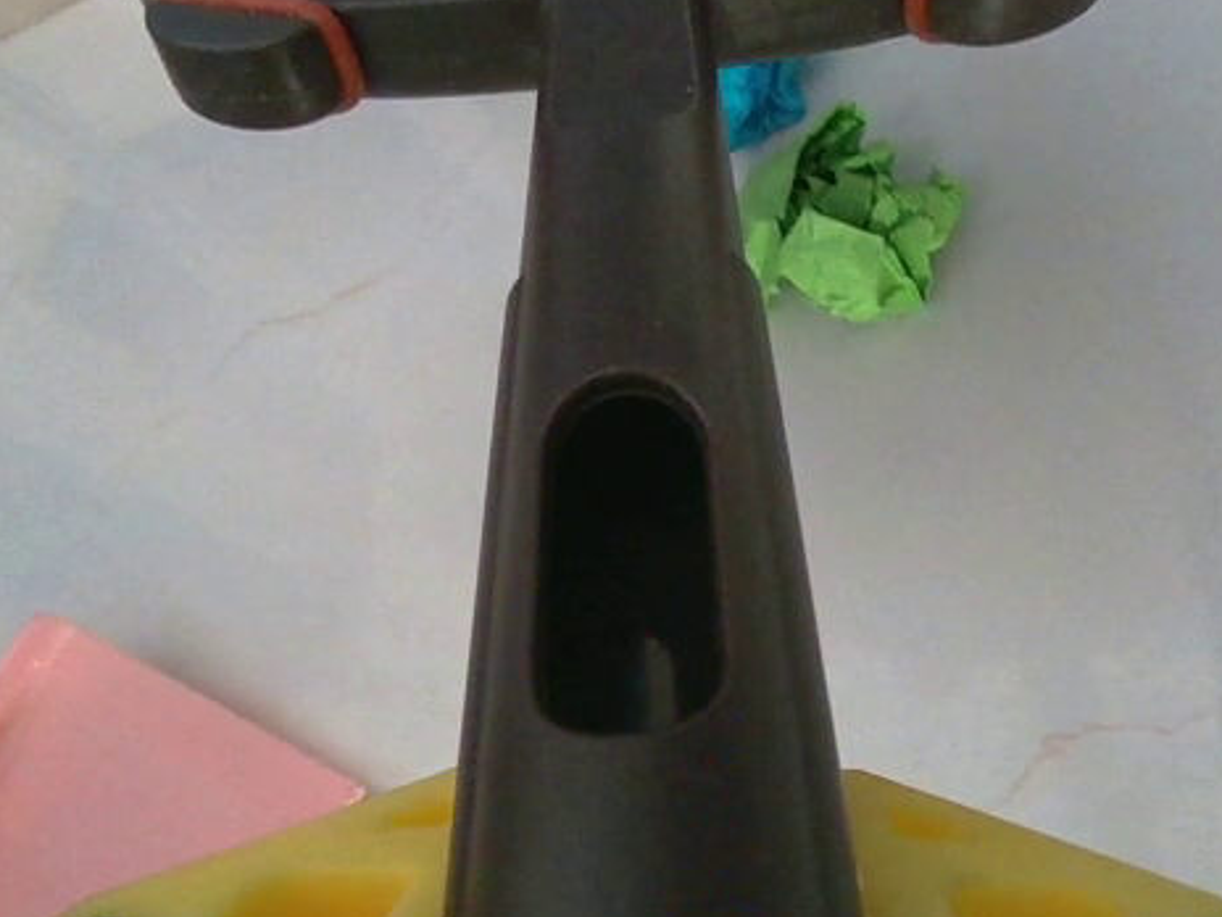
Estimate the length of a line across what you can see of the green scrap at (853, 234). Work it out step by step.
True size ≈ 5.2 cm
Edge pixels: (762, 164), (927, 291)
Apparent size = √((927 - 762)² + (291 - 164)²) = 208 px
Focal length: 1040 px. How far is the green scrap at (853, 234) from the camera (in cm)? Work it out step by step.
Depth = focal length × true size / apparent size = 1040 × 5.2 / 208 = 26.0 cm
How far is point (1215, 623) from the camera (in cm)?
19.5
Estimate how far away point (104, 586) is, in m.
0.371
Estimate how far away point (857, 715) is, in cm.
22.0
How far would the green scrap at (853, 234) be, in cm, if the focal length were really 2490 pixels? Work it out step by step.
Depth = focal length × true size / apparent size = 2490 × 5.2 / 208 = 62.2 cm
